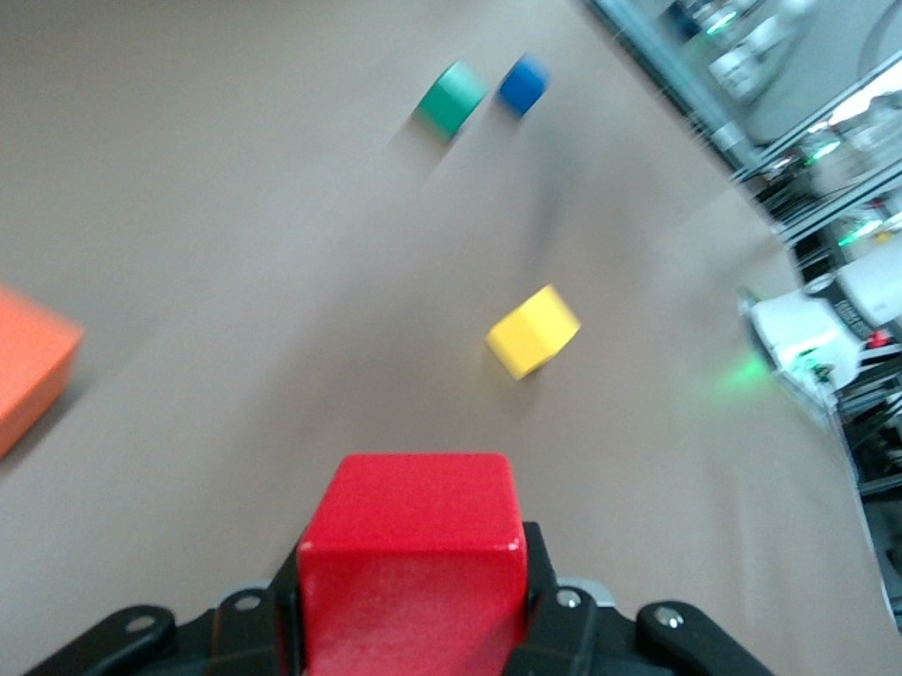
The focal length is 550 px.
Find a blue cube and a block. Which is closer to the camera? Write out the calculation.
Blue cube: pixel (524, 83), depth ≈ 73.8 cm
Block: pixel (412, 548), depth ≈ 11.6 cm
Compare the depths: 11.6 < 73.8
Closer: block
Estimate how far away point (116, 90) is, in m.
0.37
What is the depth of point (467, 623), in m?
0.12
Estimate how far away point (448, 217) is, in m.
0.54
